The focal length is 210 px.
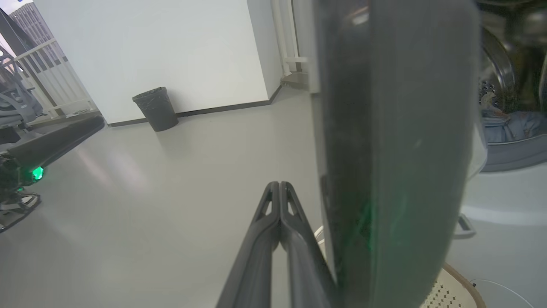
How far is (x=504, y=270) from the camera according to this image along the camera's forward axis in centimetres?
35.4
